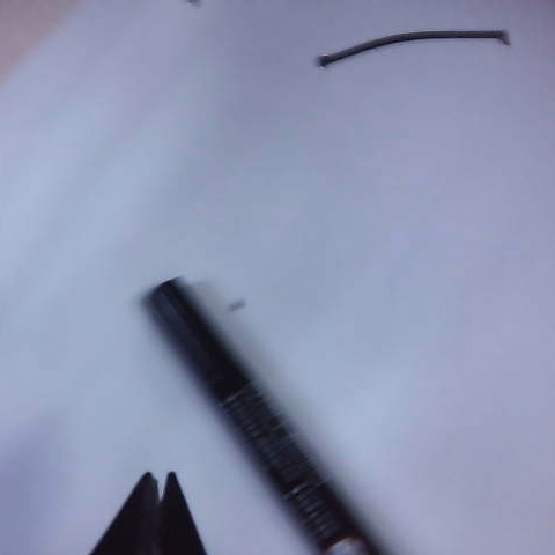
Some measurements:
Question: Please give the three-axis offset from the jaws to the black marker near (319, 511). I need it in inches. Return JSON. Positive means left and up and forward.
Answer: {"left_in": -1.6, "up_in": -2.4, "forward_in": 1.5}

